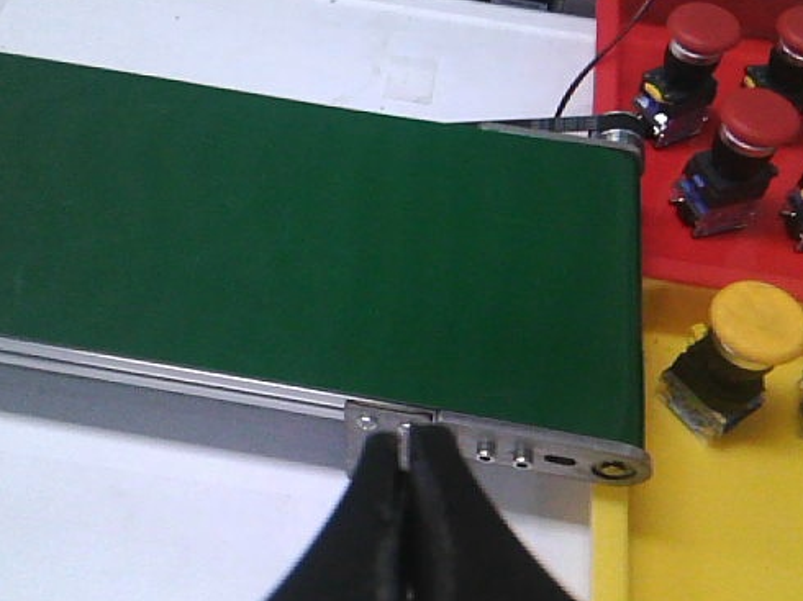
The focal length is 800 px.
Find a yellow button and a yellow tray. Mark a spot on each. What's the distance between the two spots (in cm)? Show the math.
Yellow button: at (757, 320), depth: about 31.5 cm
Yellow tray: at (769, 557), depth: about 33.5 cm
Difference in the image plane: about 10.0 cm
Depth difference = 33.5 - 31.5 = 2.0 cm
Total distance = sqrt(difference in the image plane^2 + depth difference^2) = sqrt(10.0^2 + 2.0^2) = 10.2 cm
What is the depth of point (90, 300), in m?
0.32
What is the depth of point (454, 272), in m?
0.33
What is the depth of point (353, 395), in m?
0.30
